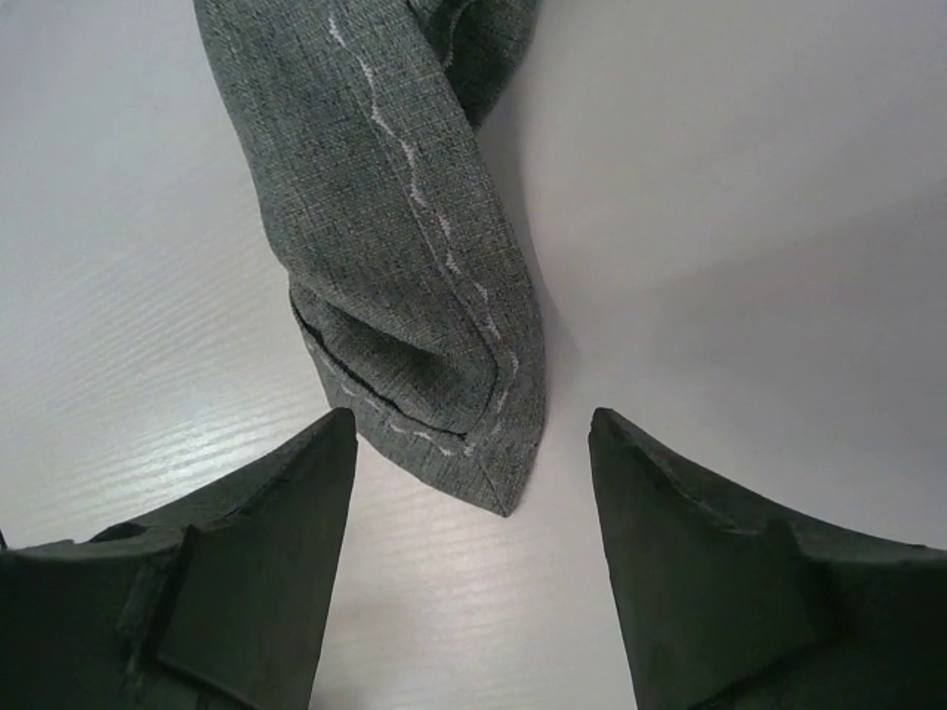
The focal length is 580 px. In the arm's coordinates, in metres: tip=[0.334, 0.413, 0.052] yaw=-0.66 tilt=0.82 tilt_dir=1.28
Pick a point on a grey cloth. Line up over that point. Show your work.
Grey cloth: pixel (357, 102)
Spot straight below the gripper: (490, 407)
Error right in the image ≈ -0.036 m
Error up in the image ≈ 0.084 m
Image right, in the arm's axes = (cos(yaw), sin(yaw)) = (cos(-0.66), sin(-0.66)) = (0.790, -0.613)
Image up, in the arm's axes = (-sin(yaw), cos(yaw)) = (0.613, 0.790)
Move = error right × image right + error up × image up = -0.036 × (0.790, -0.613) + 0.084 × (0.613, 0.790) = (0.023, 0.088) m
Goal = tip + move = (0.334, 0.413) + (0.023, 0.088) = (0.357, 0.501) m
Length of the move = √(0.023² + 0.088²) = 0.091 m
Lined up to begin with (within 0.02 m)? 0.091 ≥ 0.02, so no
